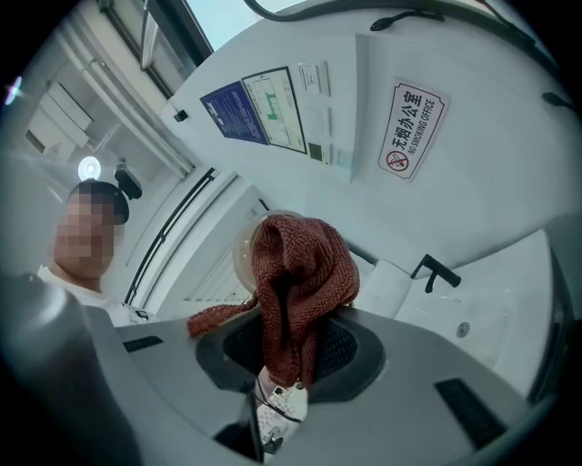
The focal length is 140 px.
(1) How far back from the lens is the surface at (193, 262) in meters?
Solution: 1.37 m
(2) Q: distance between the surface at (350, 202) and the surface at (177, 308) in meters?
Solution: 2.46 m
(3) Can you tell how far the surface at (410, 288) is from the camera in meters?
Solution: 0.62 m
(4) Depth check: which is nearer the camera, the surface at (199, 187) or the surface at (185, 224)?
Solution: the surface at (185, 224)
